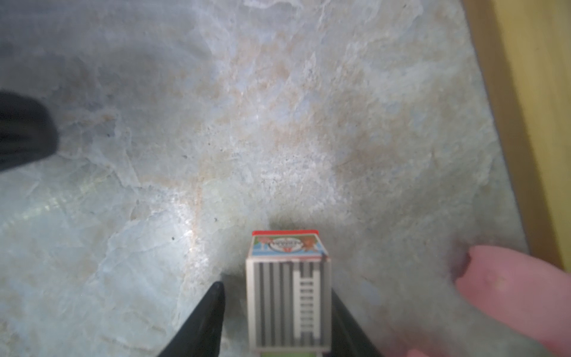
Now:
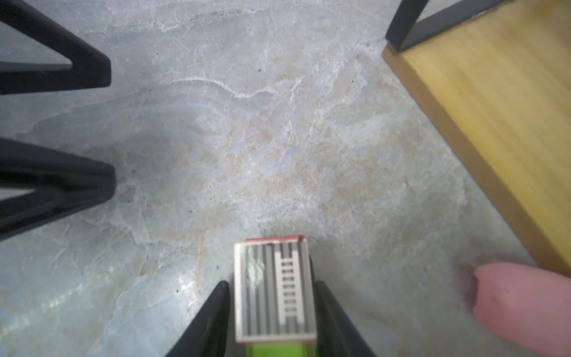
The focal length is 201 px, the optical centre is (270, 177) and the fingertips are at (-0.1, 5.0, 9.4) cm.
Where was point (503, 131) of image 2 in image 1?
[563, 109]
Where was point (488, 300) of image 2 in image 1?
[478, 280]
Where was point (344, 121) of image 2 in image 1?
[381, 65]
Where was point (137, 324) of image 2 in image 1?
[132, 265]
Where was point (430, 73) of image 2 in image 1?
[511, 12]
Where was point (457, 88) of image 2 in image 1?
[535, 40]
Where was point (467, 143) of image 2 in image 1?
[519, 117]
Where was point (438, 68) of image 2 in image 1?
[525, 7]
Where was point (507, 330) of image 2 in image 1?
[486, 306]
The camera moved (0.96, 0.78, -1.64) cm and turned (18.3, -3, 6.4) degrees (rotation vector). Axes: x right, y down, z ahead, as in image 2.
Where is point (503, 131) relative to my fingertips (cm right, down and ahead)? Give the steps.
Match in image 1: (563, 109)
Lens distortion: small
Without the rotation = (563, 109) rotated by (-18.3, 3, -6.4) degrees = (566, 141)
Disparity in x = 566 - 503 = 63 px
Pixels from centre = 566 - 270 = 296 px
Depth = (focal length * move right - pixels from centre * move ahead) / disparity = (201 * 0.96 - 296 * (-1.64)) / 63 = (192.96 - (-485.44)) / 63 = 678.4 / 63 = 10.8 cm
Right of the camera: about 12.6 cm
Down from the camera: about -2.3 cm
From the fingertips = (right, down, depth) - fingertips = (12.6, -2.3, 10.8) - (-0.1, 5.0, 9.4) = (12.7, -7.3, 1.4) cm
Between the fingers? no
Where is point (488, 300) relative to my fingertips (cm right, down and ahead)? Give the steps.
Match in image 1: (478, 280)
Lens distortion: small
Without the rotation = (478, 280) rotated by (-18.3, 3, -6.4) degrees = (577, 357)
Disparity in x = 577 - 488 = 89 px
Pixels from centre = 577 - 270 = 307 px
Depth = (focal length * move right - pixels from centre * move ahead) / disparity = (201 * 0.96 - 307 * (-1.64)) / 89 = (192.96 - (-503.48)) / 89 = 696.44 / 89 = 7.8 cm
Right of the camera: about 8.6 cm
Down from the camera: about 4.5 cm
From the fingertips = (right, down, depth) - fingertips = (8.6, 4.5, 7.8) - (-0.1, 5.0, 9.4) = (8.7, -0.5, -1.6) cm
Between the fingers? no
